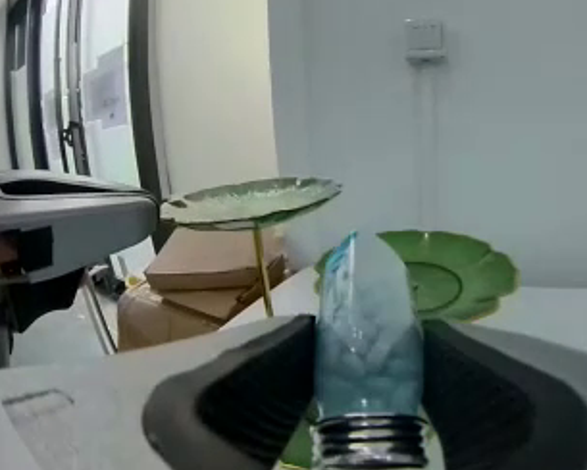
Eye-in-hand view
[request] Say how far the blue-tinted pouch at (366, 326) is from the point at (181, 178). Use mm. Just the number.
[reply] 1449
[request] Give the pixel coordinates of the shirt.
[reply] can't see any shirt
